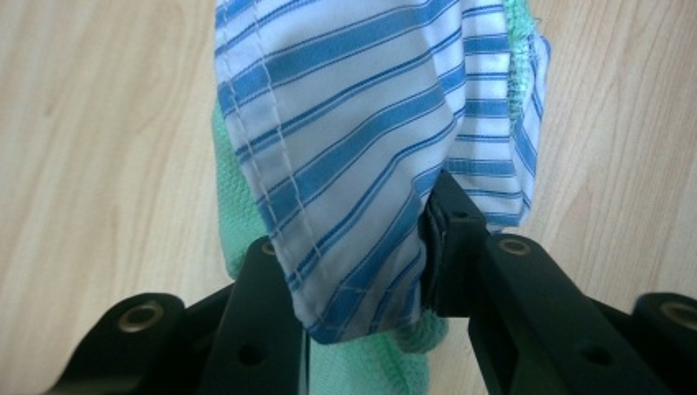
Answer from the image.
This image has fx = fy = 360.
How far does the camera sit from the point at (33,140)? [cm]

Its depth is about 20.9 cm.

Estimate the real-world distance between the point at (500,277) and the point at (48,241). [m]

I get 0.245 m.

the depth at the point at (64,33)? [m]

Close to 0.209 m.

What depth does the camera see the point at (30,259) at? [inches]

About 8.1 in from the camera.

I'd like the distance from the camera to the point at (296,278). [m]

I'd say 0.061 m.

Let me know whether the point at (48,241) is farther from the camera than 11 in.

no

